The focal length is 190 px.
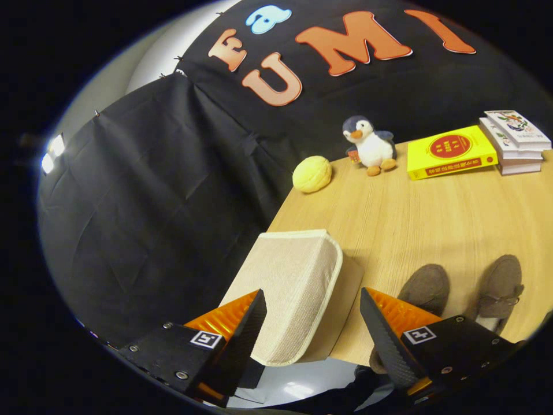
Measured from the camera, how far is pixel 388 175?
51.1cm

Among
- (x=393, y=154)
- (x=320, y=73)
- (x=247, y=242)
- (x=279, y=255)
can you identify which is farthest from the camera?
(x=247, y=242)

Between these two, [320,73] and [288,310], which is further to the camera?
[320,73]

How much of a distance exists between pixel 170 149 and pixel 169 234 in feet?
1.757

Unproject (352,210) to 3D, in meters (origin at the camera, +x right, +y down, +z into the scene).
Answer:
(0.223, 0.010, 0.529)

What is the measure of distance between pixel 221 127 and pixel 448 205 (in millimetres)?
1236

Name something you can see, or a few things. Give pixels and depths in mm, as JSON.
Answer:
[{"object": "yellow round plush", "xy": [312, 174], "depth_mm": 688}, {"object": "yellow book", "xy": [451, 152], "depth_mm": 322}, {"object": "beige fabric storage box", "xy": [290, 288], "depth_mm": 252}, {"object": "penguin toy", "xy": [368, 145], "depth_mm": 537}, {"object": "wooden table", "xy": [431, 218], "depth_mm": 321}]

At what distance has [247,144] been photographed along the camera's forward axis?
3.768ft

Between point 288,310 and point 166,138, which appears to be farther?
point 166,138

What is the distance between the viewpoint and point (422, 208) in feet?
1.165

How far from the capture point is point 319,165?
0.684 m

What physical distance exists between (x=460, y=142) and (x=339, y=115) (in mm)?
572

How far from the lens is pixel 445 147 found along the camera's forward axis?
13.60 inches

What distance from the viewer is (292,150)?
3.704 ft

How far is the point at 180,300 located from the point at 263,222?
75.3cm

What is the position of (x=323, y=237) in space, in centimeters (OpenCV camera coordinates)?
(7.2, 5.4, 28.5)

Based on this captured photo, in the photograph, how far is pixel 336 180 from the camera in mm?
686

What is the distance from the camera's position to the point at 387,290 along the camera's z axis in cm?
29.4
